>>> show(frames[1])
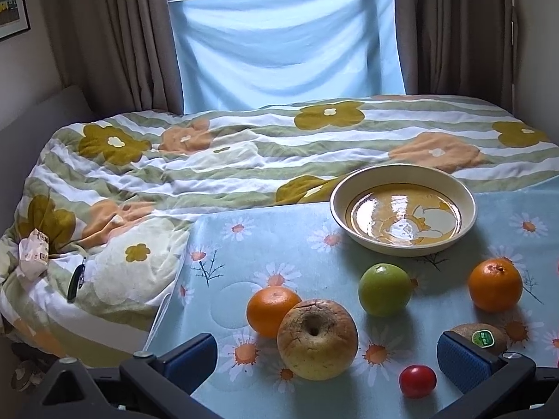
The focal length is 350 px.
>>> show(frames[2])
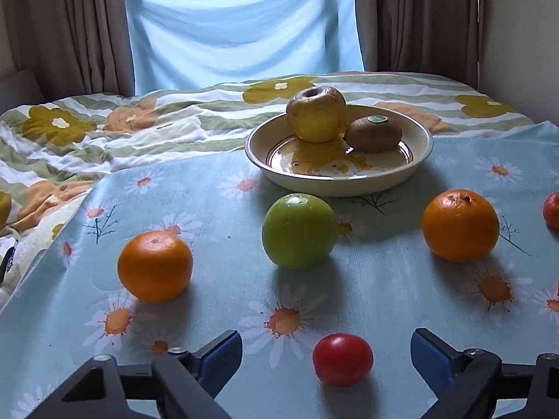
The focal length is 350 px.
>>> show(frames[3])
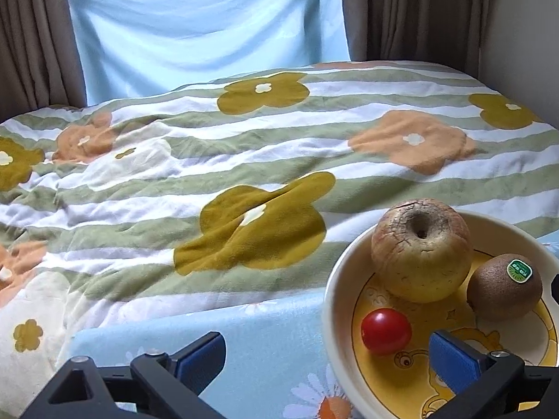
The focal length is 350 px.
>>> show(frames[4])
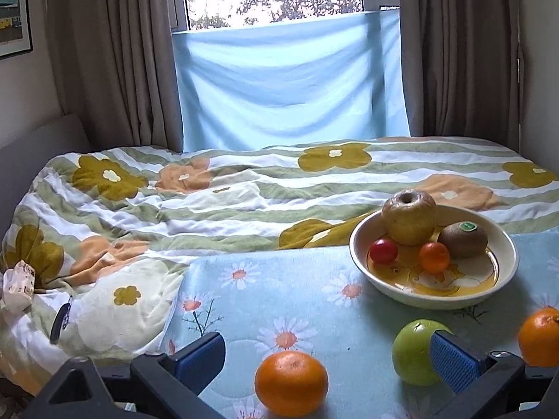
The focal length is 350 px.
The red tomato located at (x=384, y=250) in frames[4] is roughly 3 cm across.
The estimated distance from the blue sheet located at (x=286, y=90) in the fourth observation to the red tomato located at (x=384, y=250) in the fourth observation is 139 cm.
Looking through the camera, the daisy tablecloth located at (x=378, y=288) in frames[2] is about 24 cm away.
